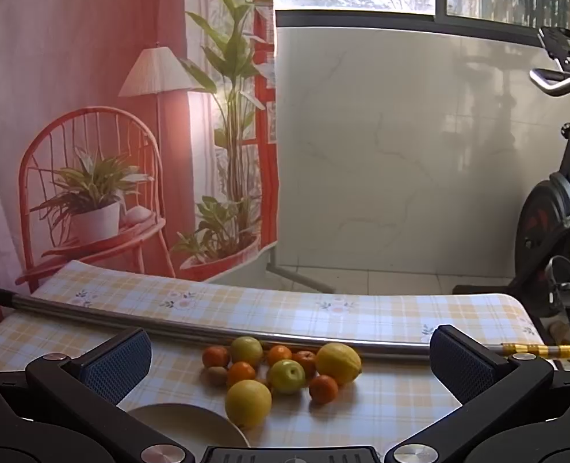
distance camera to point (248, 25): 49 in.
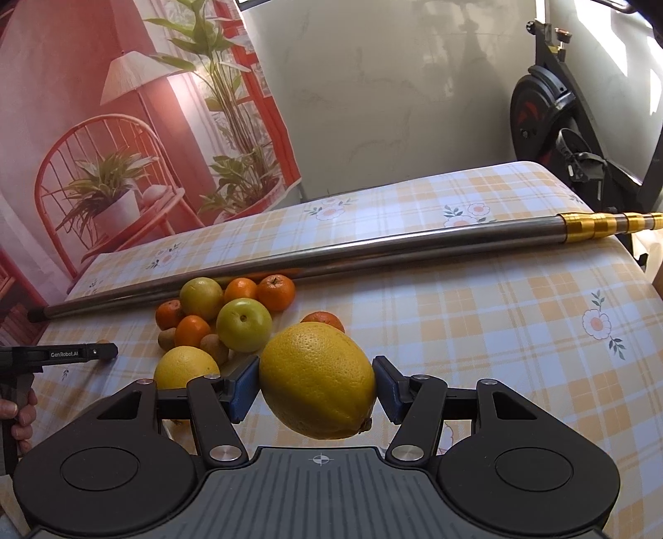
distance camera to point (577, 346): 7 in.
